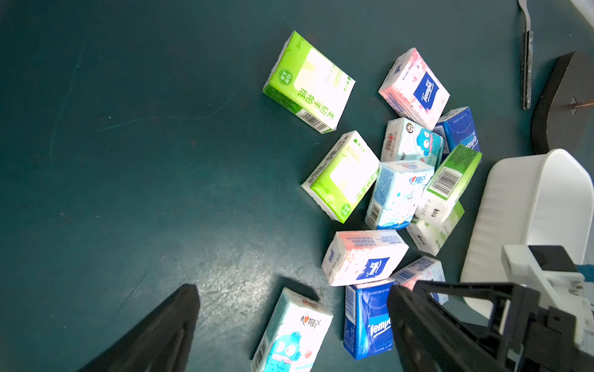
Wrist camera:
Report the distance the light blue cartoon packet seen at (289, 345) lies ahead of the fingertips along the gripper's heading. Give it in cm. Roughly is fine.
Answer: 4 centimeters.
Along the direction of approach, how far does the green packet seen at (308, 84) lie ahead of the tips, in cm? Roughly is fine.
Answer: 14 centimeters.
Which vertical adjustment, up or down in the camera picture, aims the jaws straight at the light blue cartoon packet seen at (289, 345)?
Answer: Down.
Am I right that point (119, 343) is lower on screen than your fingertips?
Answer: Yes.
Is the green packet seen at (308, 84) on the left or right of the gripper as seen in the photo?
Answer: Right.
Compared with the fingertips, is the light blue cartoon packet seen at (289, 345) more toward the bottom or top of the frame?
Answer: Bottom.
